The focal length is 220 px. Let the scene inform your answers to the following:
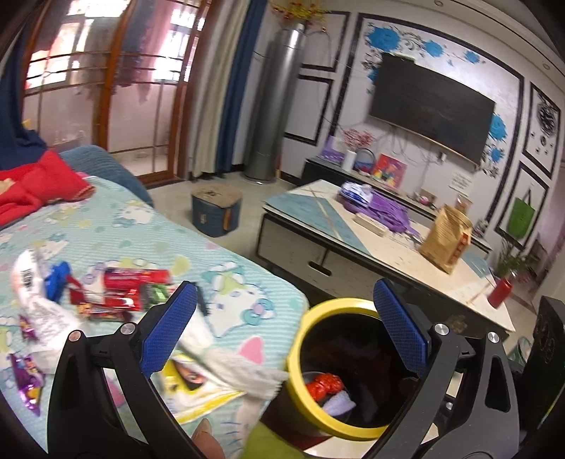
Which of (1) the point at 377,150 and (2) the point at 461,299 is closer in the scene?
(2) the point at 461,299

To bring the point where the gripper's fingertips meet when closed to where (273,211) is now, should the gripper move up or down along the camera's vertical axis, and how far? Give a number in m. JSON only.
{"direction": "up", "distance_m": 0.090}

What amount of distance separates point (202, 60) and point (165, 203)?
4.481ft

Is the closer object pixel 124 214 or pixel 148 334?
pixel 148 334

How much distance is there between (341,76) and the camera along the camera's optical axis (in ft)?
6.222

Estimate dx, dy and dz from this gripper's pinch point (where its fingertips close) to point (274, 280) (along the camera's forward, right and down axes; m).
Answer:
(0.192, -0.012, 0.049)

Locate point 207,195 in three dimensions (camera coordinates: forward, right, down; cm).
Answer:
(128.1, -46.1, -18.1)

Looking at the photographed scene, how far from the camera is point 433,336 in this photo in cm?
6.1

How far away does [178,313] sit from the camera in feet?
0.278

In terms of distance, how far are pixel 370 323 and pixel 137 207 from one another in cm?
53.9

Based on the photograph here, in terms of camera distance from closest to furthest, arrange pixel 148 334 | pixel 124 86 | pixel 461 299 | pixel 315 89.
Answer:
1. pixel 148 334
2. pixel 461 299
3. pixel 124 86
4. pixel 315 89

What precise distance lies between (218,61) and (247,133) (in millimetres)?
965

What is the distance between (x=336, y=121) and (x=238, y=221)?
154.1cm

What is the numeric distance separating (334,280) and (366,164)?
1594 mm

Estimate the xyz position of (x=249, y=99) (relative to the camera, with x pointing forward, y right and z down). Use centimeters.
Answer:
(210.6, -36.6, -139.6)

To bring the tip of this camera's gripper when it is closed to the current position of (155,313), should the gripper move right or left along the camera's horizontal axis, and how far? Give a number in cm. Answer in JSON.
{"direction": "left", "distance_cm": 5.2}

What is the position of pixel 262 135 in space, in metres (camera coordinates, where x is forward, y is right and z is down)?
(2.187, -0.214, -0.963)

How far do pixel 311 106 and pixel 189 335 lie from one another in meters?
2.493

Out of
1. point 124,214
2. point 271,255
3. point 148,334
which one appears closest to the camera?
point 148,334

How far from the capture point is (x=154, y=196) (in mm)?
1617

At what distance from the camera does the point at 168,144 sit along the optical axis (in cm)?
182.5

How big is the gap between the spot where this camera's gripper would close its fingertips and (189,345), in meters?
0.120

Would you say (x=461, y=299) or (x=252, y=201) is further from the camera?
(x=252, y=201)

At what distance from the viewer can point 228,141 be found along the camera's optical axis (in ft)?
6.651

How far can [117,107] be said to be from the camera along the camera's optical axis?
1.185 m

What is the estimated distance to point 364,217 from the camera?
0.938 m

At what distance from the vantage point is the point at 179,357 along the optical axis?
152 mm
